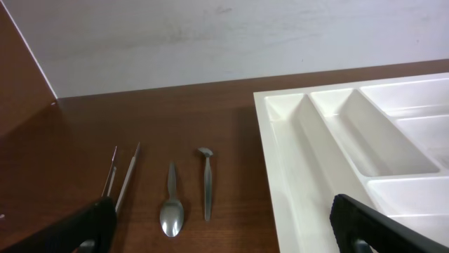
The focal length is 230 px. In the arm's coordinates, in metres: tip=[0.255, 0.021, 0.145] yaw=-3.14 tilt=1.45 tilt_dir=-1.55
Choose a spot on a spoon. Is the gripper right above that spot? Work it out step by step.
Spoon: at (170, 217)
Spot straight below the gripper: below the image
Offset right in the image ≈ -0.080 m
Offset up in the image ≈ 0.099 m
Image right, in the arm's axes = (cos(yaw), sin(yaw)) = (cos(-3.14), sin(-3.14)) = (-1.000, -0.002)
Image up, in the arm's axes = (-sin(yaw), cos(yaw)) = (0.002, -1.000)
Move = offset right × image right + offset up × image up = -0.080 × (-1.000, -0.002) + 0.099 × (0.002, -1.000) = (0.080, -0.099) m
Target = tip + move = (0.255, 0.021) + (0.080, -0.099) = (0.335, -0.078) m
Length of the move = √(0.080² + (-0.099)²) = 0.127 m
Lined up (within 0.02 m)? 0.127 ≥ 0.02, so no
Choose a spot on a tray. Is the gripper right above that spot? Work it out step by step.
Tray: at (354, 134)
Spot straight below the gripper: below the image
Offset right in the image ≈ 0.192 m
Offset up in the image ≈ 0.243 m
Image right, in the arm's axes = (cos(yaw), sin(yaw)) = (cos(-3.14), sin(-3.14)) = (-1.000, -0.002)
Image up, in the arm's axes = (-sin(yaw), cos(yaw)) = (0.002, -1.000)
Move = offset right × image right + offset up × image up = 0.192 × (-1.000, -0.002) + 0.243 × (0.002, -1.000) = (-0.192, -0.243) m
Target = tip + move = (0.255, 0.021) + (-0.192, -0.243) = (0.063, -0.222) m
Length of the move = √((-0.192)² + (-0.243)²) = 0.310 m
Lined up (within 0.02 m)? 0.310 ≥ 0.02, so no
